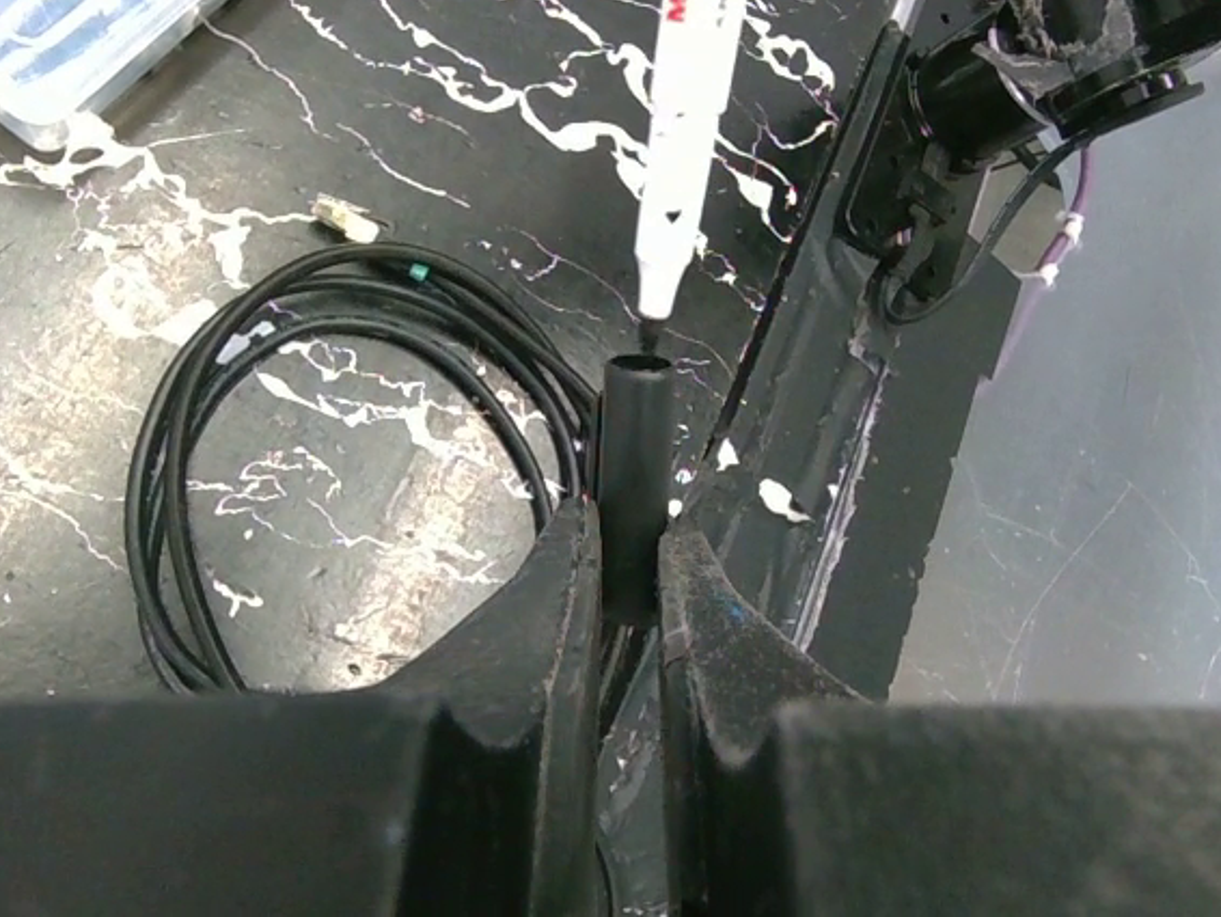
Q: At what distance from the camera does the black marker cap at 633,454 appear (millimeters)? Digits only.
A: 141
Q: How broad is the black marker cap at 633,454 (millimeters)? Digits only.
A: 11
Q: How long is the black marker cap at 633,454 (millimeters)? Digits only.
A: 40
